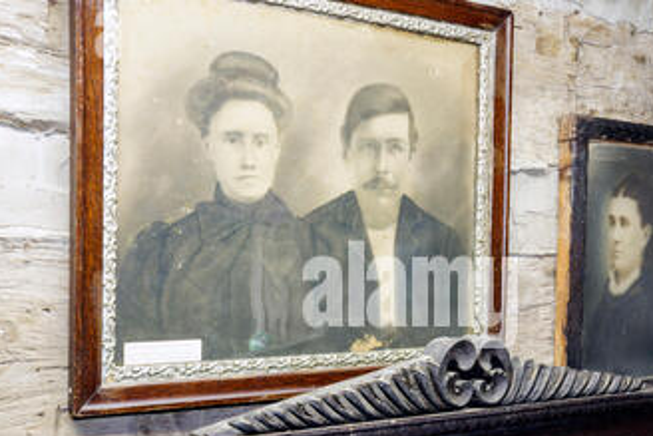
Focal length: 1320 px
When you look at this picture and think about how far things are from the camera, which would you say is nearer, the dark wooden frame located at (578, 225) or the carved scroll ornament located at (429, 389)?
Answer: the carved scroll ornament
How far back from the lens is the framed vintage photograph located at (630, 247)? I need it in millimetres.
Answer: 1892 millimetres
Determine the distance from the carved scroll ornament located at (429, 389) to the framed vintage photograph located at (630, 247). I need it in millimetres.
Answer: 596 millimetres
